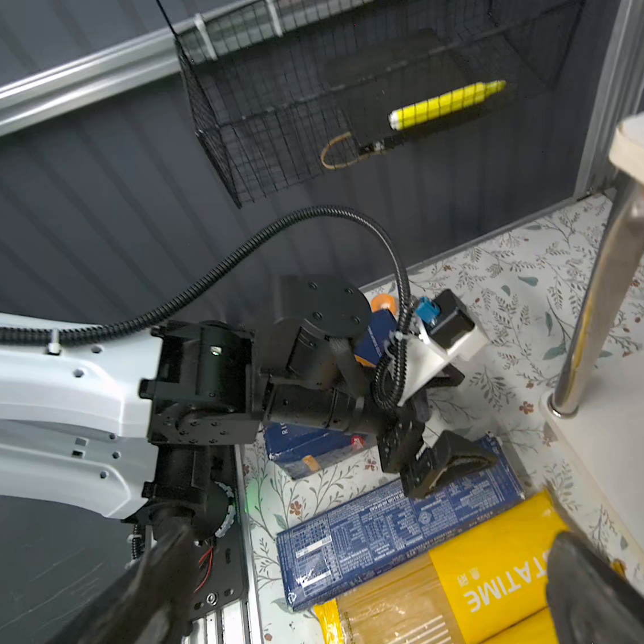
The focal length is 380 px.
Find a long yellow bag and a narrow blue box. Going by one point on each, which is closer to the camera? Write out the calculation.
Long yellow bag: pixel (446, 600), depth ~ 36.9 cm
Narrow blue box: pixel (381, 529), depth ~ 41.0 cm
Depths: 36.9 < 41.0
Closer to the camera: long yellow bag
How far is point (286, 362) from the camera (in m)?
0.267
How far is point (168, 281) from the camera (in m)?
0.592
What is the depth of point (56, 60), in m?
0.386
